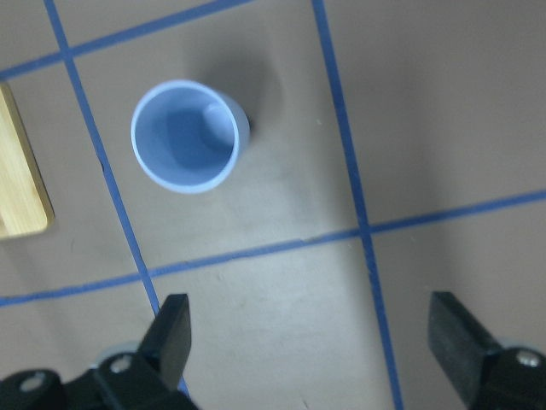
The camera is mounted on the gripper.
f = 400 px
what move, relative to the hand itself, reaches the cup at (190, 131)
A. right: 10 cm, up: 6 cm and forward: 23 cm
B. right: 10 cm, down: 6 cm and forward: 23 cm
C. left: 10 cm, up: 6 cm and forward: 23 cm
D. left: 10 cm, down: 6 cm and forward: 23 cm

C. left: 10 cm, up: 6 cm and forward: 23 cm

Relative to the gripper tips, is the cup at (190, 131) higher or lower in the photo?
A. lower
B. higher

B. higher

